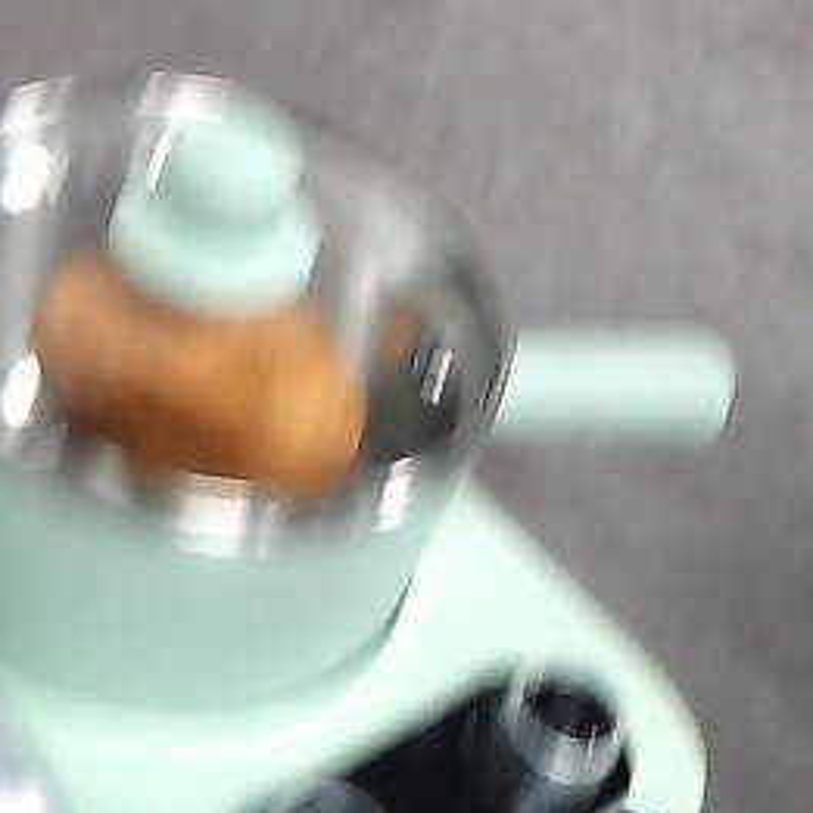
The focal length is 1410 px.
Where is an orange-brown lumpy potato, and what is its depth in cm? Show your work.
Pixel: (197, 378)
Edges: (31, 343), (363, 426)
Apparent span = sqrt((363 - 31)**2 + (426 - 343)**2) = 342 px
Real span ~ 9.1 cm
Depth = focal length * real span / apparent span = 1410 * 9.1 / 342 = 37.5 cm
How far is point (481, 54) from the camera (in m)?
0.727
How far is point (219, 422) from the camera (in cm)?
35.1
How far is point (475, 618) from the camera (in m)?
0.411
